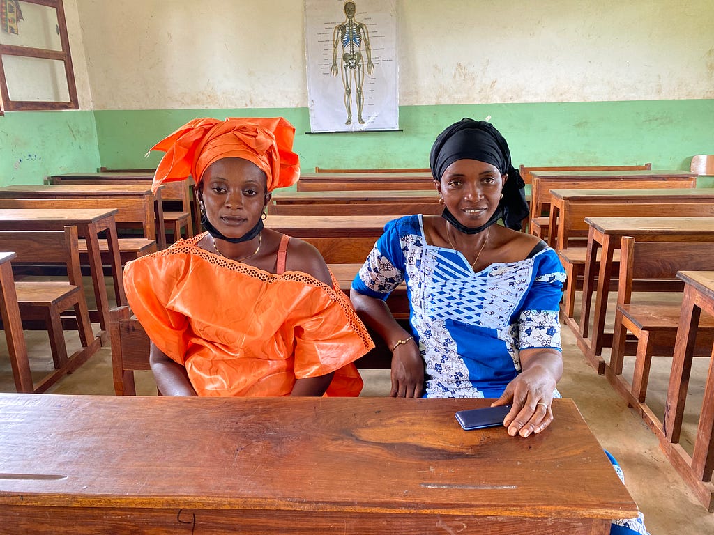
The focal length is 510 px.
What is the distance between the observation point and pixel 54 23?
17.6ft

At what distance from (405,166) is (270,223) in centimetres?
386

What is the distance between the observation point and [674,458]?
6.55ft

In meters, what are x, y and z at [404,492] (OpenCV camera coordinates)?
(0.07, 0.31, 0.72)

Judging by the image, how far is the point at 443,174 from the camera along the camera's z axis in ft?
4.45

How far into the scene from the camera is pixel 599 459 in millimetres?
785

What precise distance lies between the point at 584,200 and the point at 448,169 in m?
2.67

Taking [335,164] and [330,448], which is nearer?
[330,448]

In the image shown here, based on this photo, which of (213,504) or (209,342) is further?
(209,342)

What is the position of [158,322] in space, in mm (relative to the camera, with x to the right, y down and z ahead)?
(-492, 138, 1271)

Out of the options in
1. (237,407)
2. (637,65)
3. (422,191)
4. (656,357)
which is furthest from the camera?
(637,65)

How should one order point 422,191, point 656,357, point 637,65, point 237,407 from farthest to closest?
point 637,65 > point 422,191 > point 656,357 > point 237,407

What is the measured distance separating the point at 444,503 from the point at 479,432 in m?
0.19

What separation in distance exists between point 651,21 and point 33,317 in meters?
6.59

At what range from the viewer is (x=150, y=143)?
6348 mm

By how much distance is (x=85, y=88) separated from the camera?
6.14 m

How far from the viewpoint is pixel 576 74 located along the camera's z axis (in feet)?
19.5

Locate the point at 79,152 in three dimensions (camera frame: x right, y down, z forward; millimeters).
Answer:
(-3253, -1351, 6000)

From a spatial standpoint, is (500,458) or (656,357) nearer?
(500,458)

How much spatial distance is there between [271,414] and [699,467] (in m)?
1.71

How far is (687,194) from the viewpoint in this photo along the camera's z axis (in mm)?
3746

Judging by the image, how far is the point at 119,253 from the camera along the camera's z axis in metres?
3.55

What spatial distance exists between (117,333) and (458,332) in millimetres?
931
